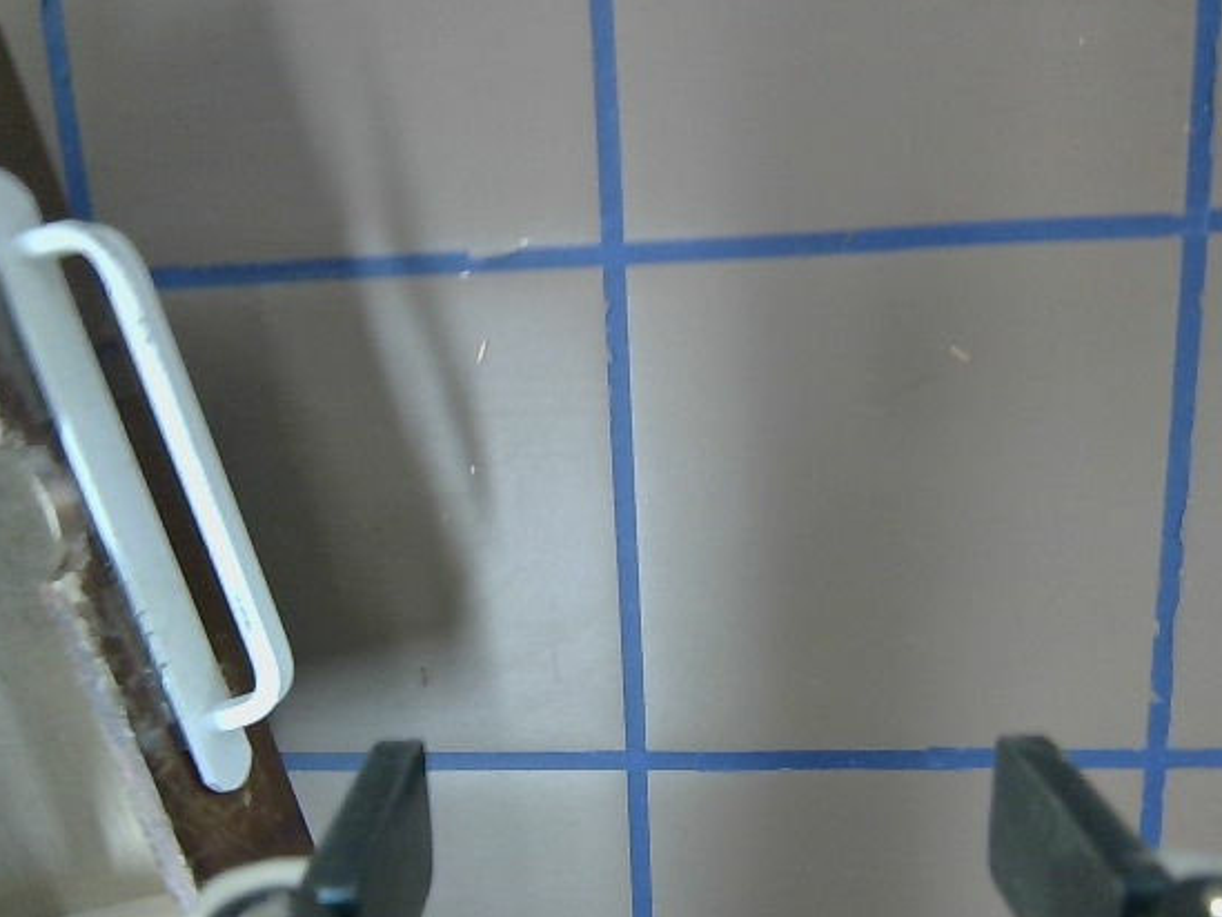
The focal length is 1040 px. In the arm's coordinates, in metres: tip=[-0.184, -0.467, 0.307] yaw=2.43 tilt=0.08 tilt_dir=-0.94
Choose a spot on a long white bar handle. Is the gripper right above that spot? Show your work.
Long white bar handle: pixel (25, 248)
Going straight down, the gripper lands at: (731, 480)
Gap right in the image ≈ -0.205 m
Gap up in the image ≈ 0.092 m
Image right, in the arm's axes = (cos(yaw), sin(yaw)) = (cos(2.43), sin(2.43)) = (-0.757, 0.653)
Image up, in the arm's axes = (-sin(yaw), cos(yaw)) = (-0.653, -0.757)
Move = gap right · image right + gap up · image up = -0.205 · (-0.757, 0.653) + 0.092 · (-0.653, -0.757) = (0.095, -0.204) m
New position = tip + move = (-0.184, -0.467) + (0.095, -0.204) = (-0.089, -0.671) m
Length of the move = √(0.095² + (-0.204)²) = 0.225 m
Lined up (within 0.02 m)? 0.225 ≥ 0.02, so no
